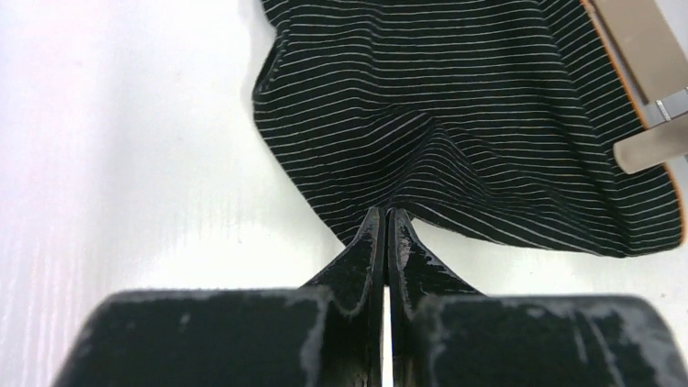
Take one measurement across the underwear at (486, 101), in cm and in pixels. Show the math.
Actual size ≈ 21.3 cm
Edges: (253, 101), (632, 101)
Apparent size = 632 - 253 = 379 px
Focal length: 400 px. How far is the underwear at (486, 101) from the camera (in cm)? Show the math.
Distance from the camera = focal length · actual size / apparent size = 400 · 21.3 / 379 = 22.5 cm
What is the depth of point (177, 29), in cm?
21.6
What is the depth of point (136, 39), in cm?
21.1
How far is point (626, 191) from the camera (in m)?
0.226
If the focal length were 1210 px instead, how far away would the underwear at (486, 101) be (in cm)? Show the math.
Distance from the camera = focal length · actual size / apparent size = 1210 · 21.3 / 379 = 68.0 cm
